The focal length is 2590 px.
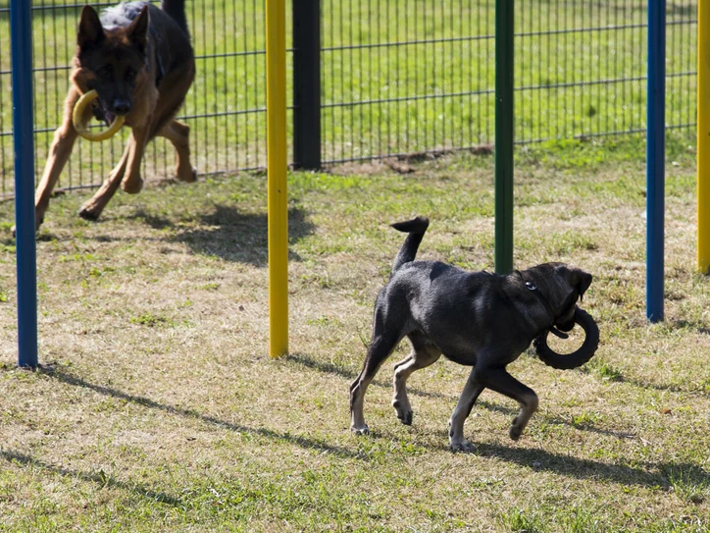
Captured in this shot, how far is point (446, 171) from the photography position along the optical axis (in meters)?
19.7

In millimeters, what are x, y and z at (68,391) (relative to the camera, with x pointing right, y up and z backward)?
(-1222, -530, -11045)

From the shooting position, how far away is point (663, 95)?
42.5ft

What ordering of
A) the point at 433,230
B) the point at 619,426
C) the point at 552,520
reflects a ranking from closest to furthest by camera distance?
the point at 552,520, the point at 619,426, the point at 433,230

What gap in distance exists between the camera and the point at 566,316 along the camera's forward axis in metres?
9.82

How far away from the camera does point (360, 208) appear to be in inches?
686

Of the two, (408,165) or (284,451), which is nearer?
(284,451)

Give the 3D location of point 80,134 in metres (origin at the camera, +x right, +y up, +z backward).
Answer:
(-1.53, 0.73, -14.44)

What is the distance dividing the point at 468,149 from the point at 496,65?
8543 mm

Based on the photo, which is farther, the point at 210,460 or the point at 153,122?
the point at 153,122

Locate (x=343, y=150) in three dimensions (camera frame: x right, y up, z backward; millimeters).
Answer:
(-91, 935, -20946)

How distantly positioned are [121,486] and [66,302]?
4564 mm

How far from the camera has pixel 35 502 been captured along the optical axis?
349 inches

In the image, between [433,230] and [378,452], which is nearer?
[378,452]

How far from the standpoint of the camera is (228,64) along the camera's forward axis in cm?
2761

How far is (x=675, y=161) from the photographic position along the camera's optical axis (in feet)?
65.9

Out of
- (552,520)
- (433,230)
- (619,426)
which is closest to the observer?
(552,520)

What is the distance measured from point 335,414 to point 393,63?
17.0 meters

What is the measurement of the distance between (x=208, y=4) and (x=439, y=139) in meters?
13.0

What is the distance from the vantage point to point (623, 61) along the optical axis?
26653 mm

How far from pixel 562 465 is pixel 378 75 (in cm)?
1574

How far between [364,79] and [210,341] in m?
13.3

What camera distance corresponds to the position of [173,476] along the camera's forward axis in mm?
9312
